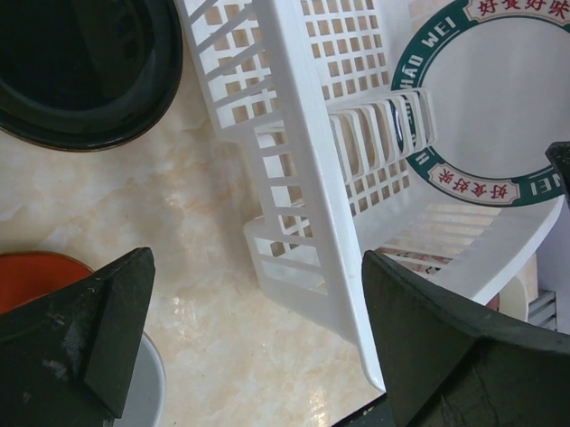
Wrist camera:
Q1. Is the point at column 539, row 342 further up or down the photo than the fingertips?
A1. down

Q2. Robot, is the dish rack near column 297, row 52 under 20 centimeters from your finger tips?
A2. yes

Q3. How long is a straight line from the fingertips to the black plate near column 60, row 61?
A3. 18.9 centimeters

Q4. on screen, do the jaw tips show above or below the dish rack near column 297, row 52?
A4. below

